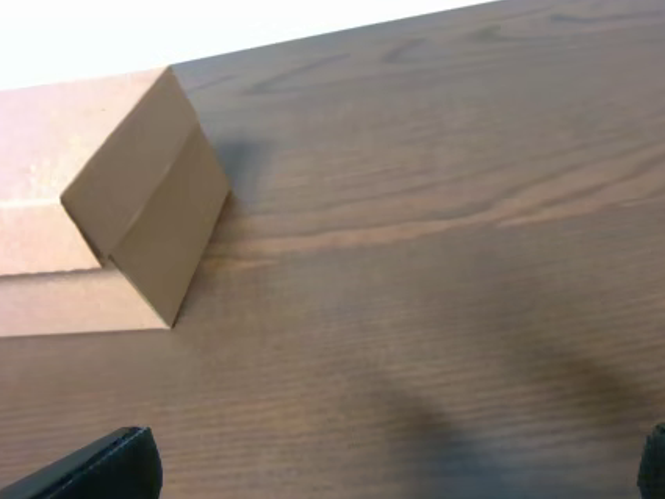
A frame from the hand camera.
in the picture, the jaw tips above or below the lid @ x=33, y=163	below
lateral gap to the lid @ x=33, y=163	18.1 centimeters to the left
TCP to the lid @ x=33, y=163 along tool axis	17.8 centimeters
